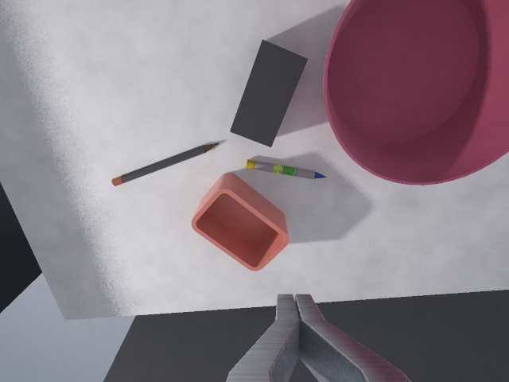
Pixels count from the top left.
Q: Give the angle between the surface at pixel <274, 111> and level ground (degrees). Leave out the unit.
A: 0
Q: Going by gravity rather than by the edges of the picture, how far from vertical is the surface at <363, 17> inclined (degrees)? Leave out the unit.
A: 90
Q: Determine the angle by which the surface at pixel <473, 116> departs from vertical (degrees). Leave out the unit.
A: 13
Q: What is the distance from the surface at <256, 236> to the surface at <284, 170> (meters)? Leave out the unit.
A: 0.10
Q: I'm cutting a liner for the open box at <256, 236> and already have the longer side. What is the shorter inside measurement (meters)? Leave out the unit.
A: 0.06
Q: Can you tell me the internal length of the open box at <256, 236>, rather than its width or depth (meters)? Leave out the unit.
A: 0.10
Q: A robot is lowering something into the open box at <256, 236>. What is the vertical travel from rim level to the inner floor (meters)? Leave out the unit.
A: 0.05
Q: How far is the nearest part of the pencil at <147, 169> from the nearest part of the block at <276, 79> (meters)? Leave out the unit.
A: 0.03
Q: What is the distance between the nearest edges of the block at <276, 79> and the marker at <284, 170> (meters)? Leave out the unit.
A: 0.03
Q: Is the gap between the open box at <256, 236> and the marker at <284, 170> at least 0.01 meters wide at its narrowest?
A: yes
